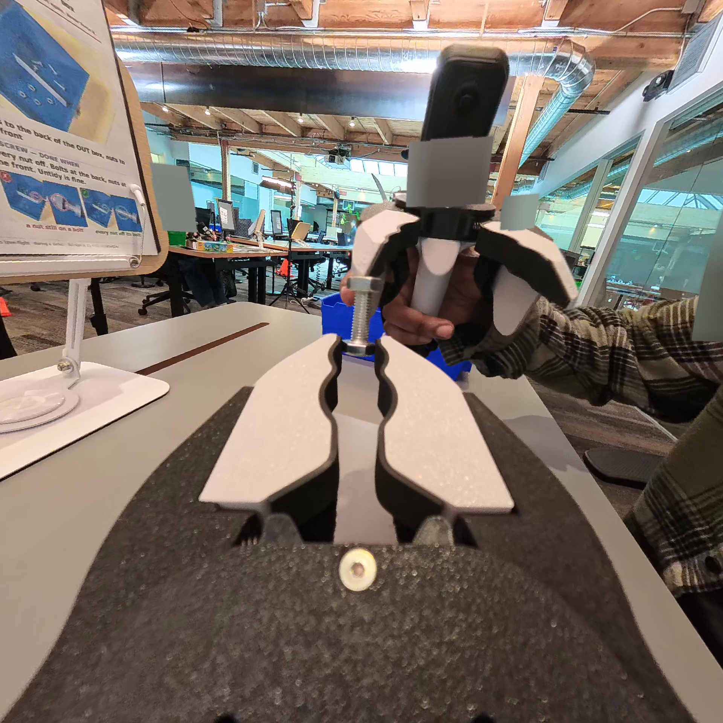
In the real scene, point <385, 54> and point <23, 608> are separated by four hundred thirty-seven centimetres, point to point.
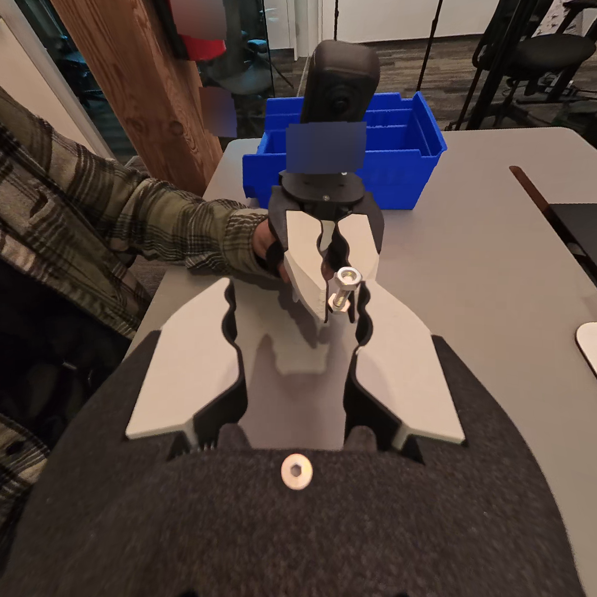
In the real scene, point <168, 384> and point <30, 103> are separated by two hundred thirty-five centimetres, point to point.
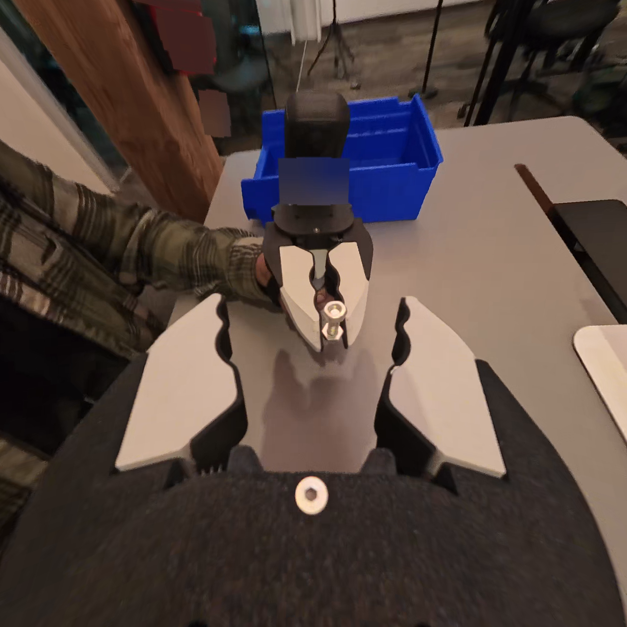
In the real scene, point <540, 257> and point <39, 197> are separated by sixty-four centimetres, point to point.
